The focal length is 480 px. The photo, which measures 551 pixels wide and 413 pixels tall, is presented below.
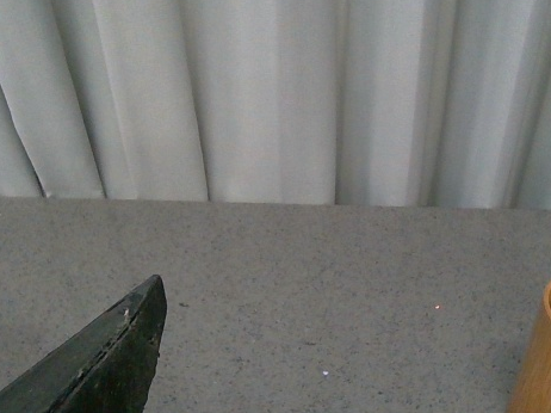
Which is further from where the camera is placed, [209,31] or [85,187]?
[85,187]

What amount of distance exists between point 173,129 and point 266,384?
32.5cm

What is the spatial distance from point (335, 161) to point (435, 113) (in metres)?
0.143

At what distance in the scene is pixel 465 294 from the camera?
48.0 centimetres

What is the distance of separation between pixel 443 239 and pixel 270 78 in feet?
0.914

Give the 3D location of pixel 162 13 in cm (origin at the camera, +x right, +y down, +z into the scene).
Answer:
(-12.1, -20.8, 51.2)

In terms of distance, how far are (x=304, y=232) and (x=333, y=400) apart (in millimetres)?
228

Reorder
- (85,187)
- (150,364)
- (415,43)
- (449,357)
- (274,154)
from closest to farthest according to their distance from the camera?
(150,364), (449,357), (415,43), (274,154), (85,187)

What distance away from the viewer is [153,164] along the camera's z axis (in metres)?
0.621

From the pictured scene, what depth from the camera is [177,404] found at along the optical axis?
1.315ft

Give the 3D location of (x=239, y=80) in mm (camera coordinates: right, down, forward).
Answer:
(-42, -148, 554)

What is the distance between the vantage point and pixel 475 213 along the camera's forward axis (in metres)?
0.598

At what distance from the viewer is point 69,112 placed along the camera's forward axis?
600 mm

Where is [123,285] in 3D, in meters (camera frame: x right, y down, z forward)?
(-0.160, 0.083, 0.521)

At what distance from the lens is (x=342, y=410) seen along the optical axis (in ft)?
1.263

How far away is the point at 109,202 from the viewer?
25.72 inches

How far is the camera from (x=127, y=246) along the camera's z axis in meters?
0.575

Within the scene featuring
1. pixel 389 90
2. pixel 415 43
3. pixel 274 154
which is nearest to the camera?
pixel 415 43

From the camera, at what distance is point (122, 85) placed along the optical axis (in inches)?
21.90

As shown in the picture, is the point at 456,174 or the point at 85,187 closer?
the point at 456,174

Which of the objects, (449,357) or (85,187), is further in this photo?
(85,187)

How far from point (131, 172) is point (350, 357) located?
0.375 metres

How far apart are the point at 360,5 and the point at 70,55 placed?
351 millimetres
